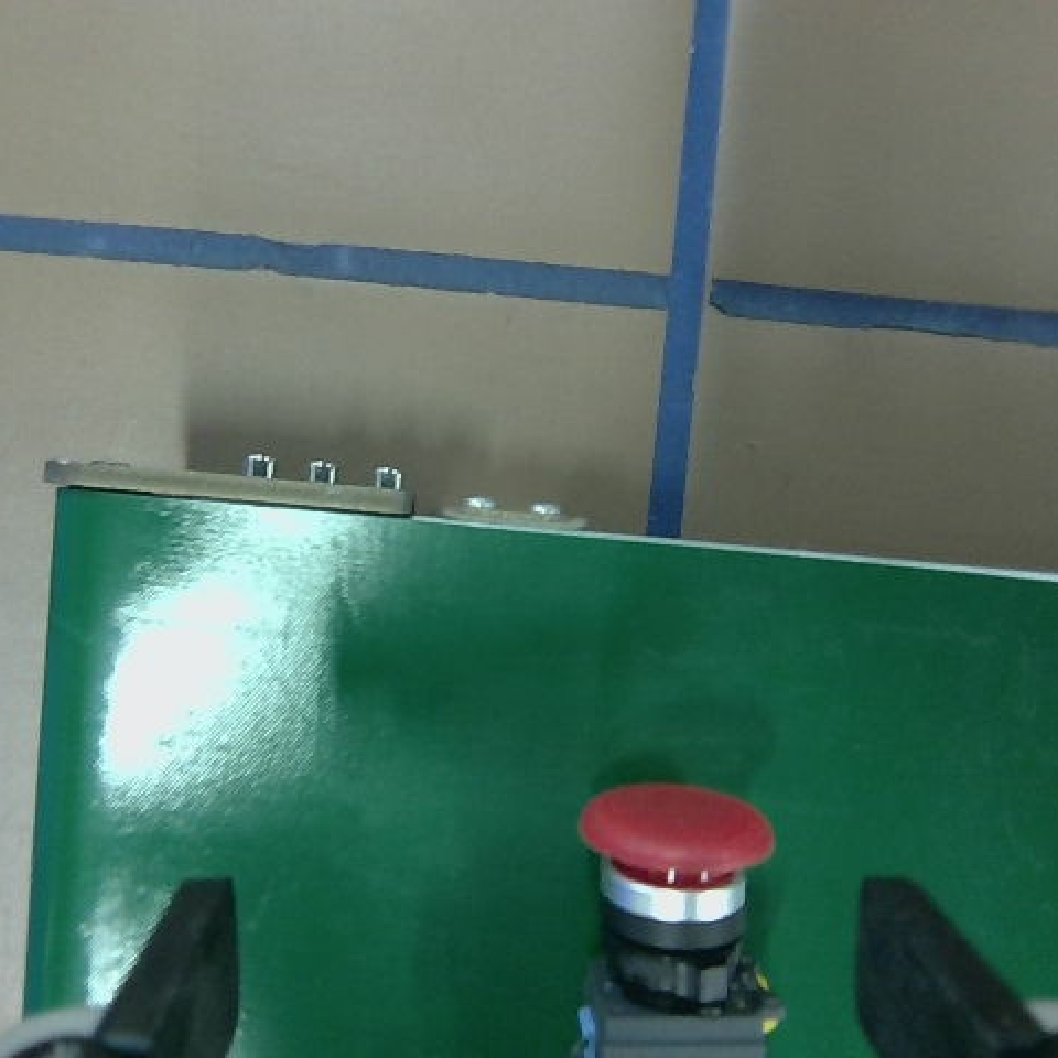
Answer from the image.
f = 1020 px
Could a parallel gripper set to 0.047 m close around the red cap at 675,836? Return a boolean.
True

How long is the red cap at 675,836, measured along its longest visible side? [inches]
Around 1.6 in.

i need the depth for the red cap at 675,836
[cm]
Around 21.6 cm.

